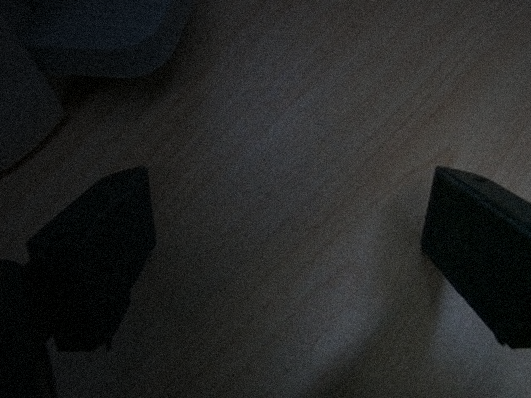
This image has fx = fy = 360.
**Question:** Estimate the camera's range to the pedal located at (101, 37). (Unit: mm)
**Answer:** About 93 millimeters.

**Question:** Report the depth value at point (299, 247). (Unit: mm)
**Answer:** About 103 millimeters.

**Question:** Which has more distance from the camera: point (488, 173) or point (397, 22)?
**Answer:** Point (397, 22).

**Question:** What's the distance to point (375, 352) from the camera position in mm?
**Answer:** About 92 millimeters.

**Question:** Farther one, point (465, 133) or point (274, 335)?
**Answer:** Point (465, 133).

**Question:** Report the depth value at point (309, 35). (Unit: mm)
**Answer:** About 137 millimeters.

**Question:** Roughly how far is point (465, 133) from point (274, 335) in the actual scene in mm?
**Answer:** About 90 millimeters.

